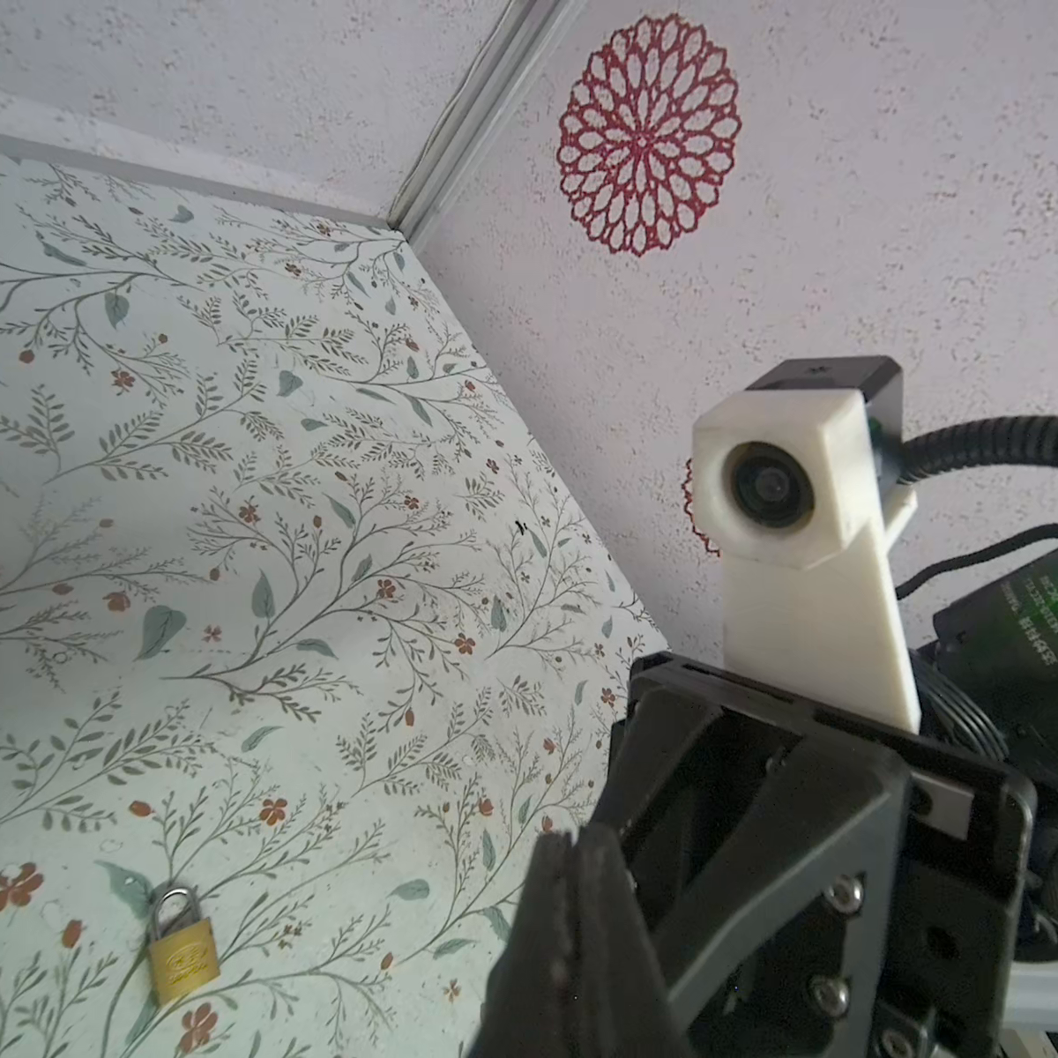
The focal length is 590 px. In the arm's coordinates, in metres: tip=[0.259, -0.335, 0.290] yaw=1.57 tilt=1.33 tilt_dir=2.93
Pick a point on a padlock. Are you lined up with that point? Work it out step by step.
Padlock: pixel (180, 938)
Where the gripper would land if lowered straight down: (110, 1050)
Offset right in the image ≈ 0.008 m
Offset up in the image ≈ 0.036 m
Image right, in the arm's axes = (cos(yaw), sin(yaw)) = (cos(1.57), sin(1.57)) = (0.001, 1.000)
Image up, in the arm's axes = (-sin(yaw), cos(yaw)) = (-1.000, 0.001)
Move = offset right × image right + offset up × image up = 0.008 × (0.001, 1.000) + 0.036 × (-1.000, 0.001) = (-0.036, 0.008) m
Goal = tip + move = (0.259, -0.335) + (-0.036, 0.008) = (0.223, -0.327) m
Distance to move = √((-0.036)² + 0.008²) = 0.037 m
Lined up (within 0.02 m)? 0.037 ≥ 0.02, so no
